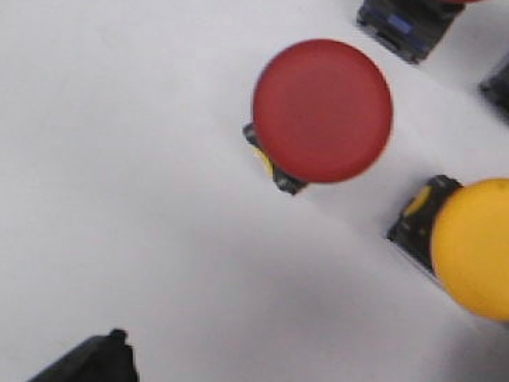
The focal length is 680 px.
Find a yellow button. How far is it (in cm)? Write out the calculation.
Location: (502, 245)
Edges: (501, 179), (501, 319)
Size in the image = 319 − 179 = 140 px
Physical size ≈ 3.8 cm
Distance from the camera = focal length × physical size ÷ size in the image = 680 × 3.8 ÷ 140 = 18.5 cm
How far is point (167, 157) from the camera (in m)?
0.254
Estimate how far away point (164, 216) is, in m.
0.254
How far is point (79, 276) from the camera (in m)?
0.252
